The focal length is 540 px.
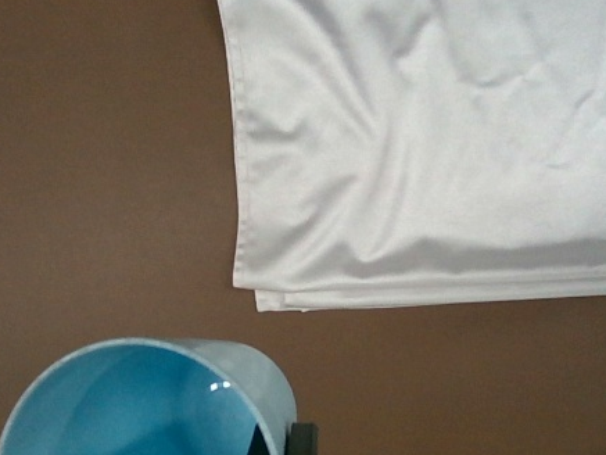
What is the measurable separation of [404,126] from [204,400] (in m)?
0.382

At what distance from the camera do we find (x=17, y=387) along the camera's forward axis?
0.576 metres

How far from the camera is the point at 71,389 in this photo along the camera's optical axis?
0.540 feet

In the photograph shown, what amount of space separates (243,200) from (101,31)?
0.731ft

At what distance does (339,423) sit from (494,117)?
34.1 cm

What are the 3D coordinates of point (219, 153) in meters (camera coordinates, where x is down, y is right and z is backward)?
(-0.074, -0.083, -0.549)

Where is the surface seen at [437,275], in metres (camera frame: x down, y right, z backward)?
(0.047, 0.132, -0.521)

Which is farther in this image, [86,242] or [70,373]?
[86,242]

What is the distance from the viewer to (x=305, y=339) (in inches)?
21.32

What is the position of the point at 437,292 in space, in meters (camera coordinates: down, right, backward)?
(0.064, 0.133, -0.523)

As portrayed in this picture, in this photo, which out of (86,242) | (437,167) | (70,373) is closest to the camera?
(70,373)

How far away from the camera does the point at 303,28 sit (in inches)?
20.98

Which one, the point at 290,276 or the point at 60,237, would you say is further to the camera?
the point at 60,237

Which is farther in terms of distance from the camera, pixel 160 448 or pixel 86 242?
pixel 86 242

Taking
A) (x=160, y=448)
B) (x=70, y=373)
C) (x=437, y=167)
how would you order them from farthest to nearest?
(x=437, y=167)
(x=160, y=448)
(x=70, y=373)

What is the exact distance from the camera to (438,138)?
1.717 ft

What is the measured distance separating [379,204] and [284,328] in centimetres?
15.6

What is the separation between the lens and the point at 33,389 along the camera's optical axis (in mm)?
147

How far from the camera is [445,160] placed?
0.523 metres

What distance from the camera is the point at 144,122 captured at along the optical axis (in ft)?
1.825

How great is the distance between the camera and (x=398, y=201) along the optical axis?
52.7 centimetres

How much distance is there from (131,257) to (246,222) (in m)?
0.127

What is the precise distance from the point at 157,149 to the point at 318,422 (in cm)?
32.4
